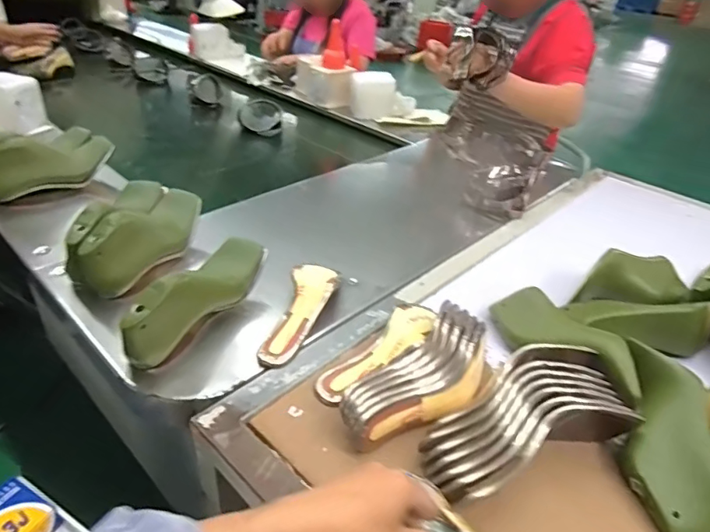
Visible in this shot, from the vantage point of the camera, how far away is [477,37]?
3.691ft

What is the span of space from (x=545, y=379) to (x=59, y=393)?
1459 millimetres

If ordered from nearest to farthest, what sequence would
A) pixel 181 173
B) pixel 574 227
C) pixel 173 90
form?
pixel 574 227 → pixel 181 173 → pixel 173 90

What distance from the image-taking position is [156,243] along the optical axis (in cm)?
71.9

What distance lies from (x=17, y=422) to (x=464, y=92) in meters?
1.67

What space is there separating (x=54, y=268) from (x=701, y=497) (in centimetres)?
86.4

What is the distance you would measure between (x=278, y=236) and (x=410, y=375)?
686 millimetres

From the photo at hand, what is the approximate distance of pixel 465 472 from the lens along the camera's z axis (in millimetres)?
454

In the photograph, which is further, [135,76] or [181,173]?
[135,76]

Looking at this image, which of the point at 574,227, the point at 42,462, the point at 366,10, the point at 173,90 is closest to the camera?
the point at 574,227

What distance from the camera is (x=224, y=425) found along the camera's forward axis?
53.3cm

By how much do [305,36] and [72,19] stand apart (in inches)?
38.43

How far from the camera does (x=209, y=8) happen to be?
177.3 cm

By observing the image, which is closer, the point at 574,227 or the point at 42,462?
the point at 574,227

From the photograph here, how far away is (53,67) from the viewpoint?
1.52 m

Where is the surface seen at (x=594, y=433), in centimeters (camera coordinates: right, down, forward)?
(27.2, 19.1, 55.3)

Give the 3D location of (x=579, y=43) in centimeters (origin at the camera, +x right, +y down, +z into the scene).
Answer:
(56.2, -55.8, 121.8)

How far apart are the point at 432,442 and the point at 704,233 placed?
958 mm

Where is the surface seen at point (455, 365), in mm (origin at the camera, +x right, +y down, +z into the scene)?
(114, 114, 553)

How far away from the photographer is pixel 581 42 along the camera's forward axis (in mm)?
1218

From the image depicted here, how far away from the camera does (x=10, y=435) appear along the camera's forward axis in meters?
1.37

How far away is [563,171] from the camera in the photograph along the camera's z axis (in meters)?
1.27

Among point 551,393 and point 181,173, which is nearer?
point 551,393
